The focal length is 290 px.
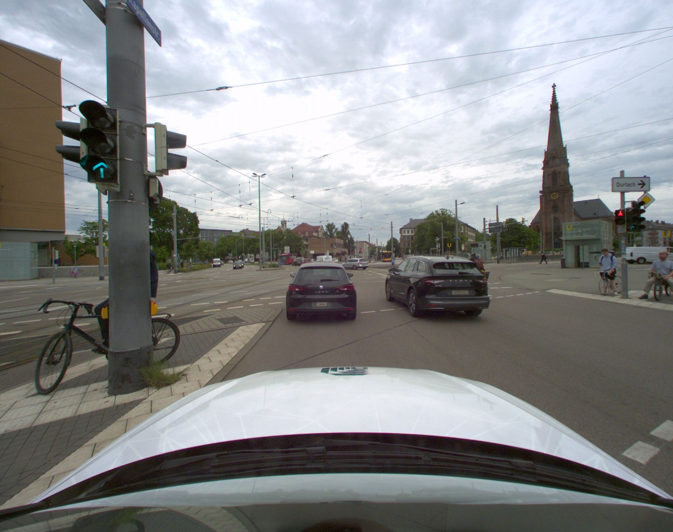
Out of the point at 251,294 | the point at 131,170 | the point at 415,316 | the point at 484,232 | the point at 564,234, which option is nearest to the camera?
the point at 131,170

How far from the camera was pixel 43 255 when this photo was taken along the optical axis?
167 ft

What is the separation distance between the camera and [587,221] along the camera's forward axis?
2557cm

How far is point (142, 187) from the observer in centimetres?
349

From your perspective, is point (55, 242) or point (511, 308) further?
point (55, 242)

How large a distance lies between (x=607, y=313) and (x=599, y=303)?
2.05m

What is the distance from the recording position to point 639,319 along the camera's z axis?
7.08 m

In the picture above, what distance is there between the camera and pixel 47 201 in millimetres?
50918

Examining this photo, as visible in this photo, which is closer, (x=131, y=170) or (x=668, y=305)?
(x=131, y=170)

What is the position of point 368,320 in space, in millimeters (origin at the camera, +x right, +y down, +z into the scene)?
(751, 1260, 6852)

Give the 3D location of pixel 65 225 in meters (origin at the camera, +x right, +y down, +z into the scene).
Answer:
(-50.60, -7.44, 54.32)

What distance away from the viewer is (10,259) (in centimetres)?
3133

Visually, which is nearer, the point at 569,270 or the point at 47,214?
the point at 569,270

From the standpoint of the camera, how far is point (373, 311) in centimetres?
828

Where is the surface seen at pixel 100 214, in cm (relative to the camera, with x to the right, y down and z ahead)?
(-2587, -552, 3180)

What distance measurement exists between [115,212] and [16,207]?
68.2 meters

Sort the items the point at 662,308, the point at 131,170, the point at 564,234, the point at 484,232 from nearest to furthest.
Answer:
the point at 131,170 → the point at 662,308 → the point at 564,234 → the point at 484,232

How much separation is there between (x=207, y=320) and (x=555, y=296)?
12355 millimetres

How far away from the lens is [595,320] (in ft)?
22.7

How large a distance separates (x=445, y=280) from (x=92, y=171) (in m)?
6.41

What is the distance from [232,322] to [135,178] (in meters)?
4.18

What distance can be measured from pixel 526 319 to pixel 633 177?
7684 mm

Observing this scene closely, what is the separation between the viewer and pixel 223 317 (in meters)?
7.52
